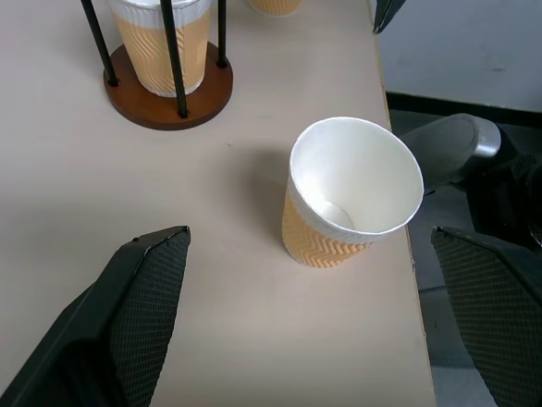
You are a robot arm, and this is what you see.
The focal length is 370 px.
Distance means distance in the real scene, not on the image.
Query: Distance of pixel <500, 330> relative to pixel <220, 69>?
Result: 30.1 centimetres
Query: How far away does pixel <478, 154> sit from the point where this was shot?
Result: 42.8 centimetres
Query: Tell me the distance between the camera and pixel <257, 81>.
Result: 33.3 centimetres
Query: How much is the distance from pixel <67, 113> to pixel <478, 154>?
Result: 43.2 centimetres
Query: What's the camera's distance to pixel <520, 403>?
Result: 6.7 centimetres
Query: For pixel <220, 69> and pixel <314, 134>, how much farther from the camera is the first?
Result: 11.1 centimetres
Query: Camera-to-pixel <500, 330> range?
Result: 7.3 centimetres
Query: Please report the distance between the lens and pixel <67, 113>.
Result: 29.2 centimetres
